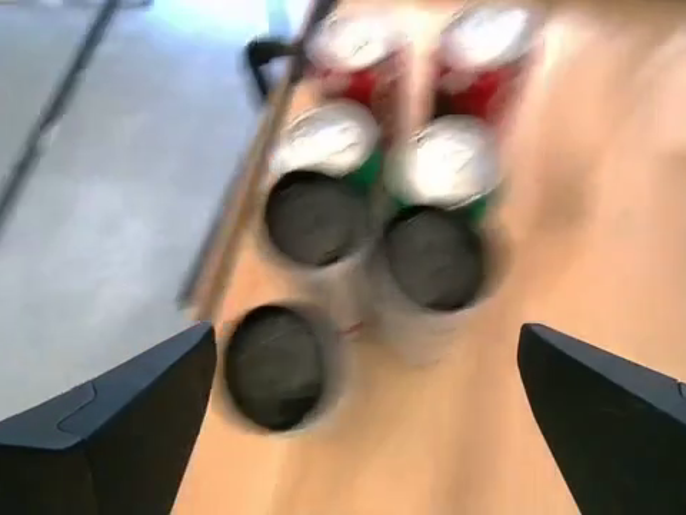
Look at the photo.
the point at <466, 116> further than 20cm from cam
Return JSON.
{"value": true}

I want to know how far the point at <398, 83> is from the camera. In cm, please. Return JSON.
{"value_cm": 31.1}

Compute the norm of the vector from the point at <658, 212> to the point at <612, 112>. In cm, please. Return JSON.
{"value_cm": 10.9}

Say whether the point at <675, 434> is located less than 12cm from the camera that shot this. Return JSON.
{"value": true}

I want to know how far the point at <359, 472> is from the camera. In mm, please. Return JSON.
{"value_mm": 311}

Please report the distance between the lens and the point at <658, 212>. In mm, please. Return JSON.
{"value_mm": 409}

